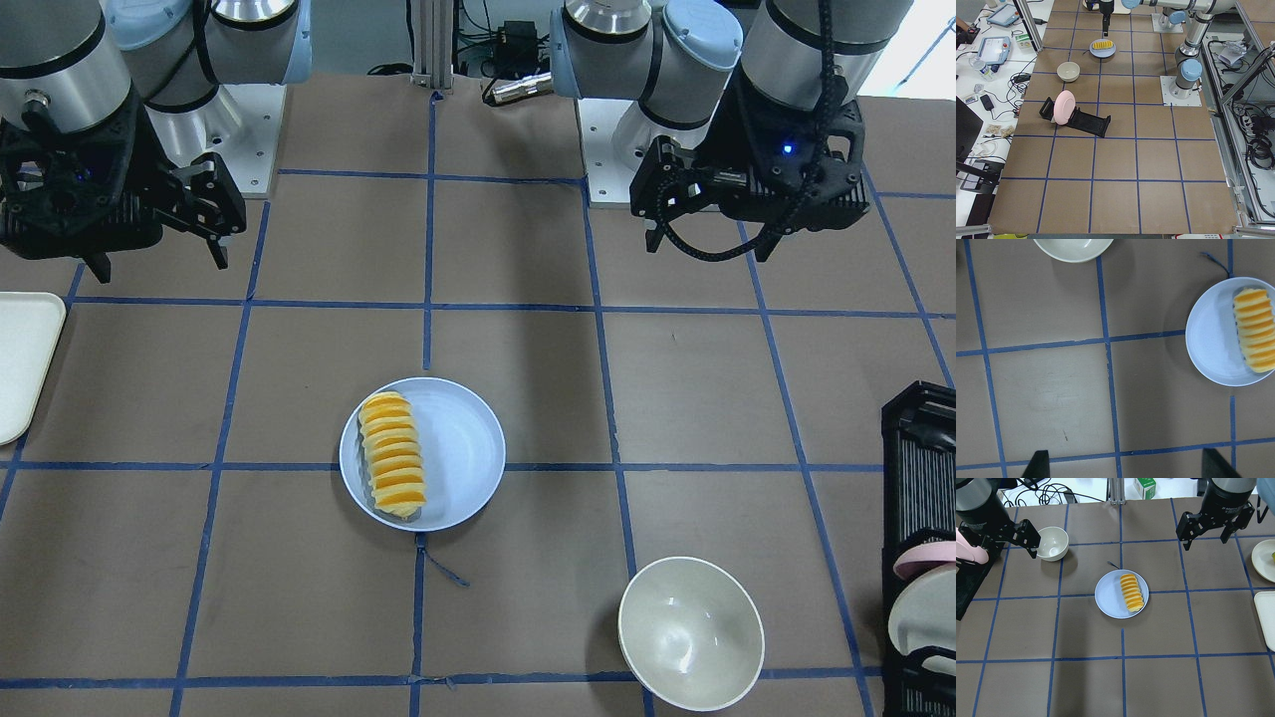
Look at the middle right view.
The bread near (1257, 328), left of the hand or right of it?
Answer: Right
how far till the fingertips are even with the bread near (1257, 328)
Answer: Around 290 mm
